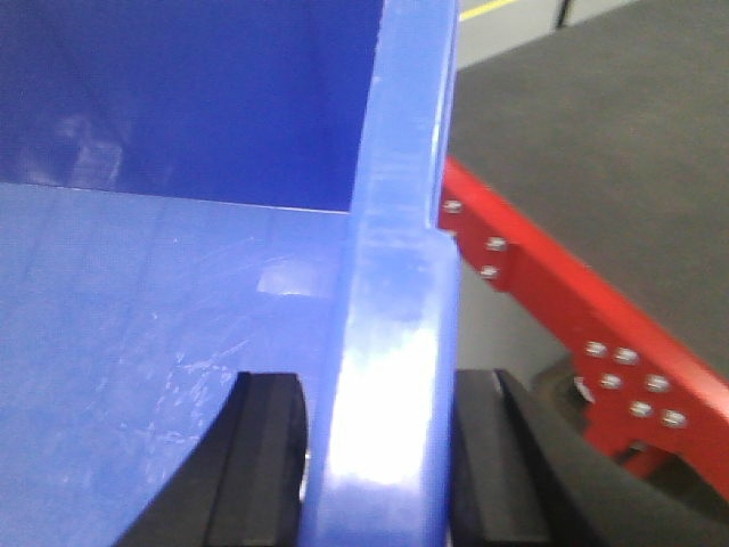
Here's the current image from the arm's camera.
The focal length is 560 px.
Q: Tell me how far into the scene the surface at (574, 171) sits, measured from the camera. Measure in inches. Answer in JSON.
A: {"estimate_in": 27.2}
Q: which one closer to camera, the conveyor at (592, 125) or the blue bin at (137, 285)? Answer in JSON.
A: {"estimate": "blue bin"}
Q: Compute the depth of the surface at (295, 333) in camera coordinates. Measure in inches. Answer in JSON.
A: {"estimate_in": 11.2}
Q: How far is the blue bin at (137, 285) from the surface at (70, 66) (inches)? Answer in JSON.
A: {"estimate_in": 4.4}
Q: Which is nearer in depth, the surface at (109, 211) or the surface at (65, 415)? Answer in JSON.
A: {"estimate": "surface at (65, 415)"}
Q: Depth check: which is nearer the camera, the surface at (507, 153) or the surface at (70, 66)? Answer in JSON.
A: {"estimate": "surface at (70, 66)"}
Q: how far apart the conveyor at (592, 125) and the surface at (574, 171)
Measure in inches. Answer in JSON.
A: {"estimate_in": 4.2}
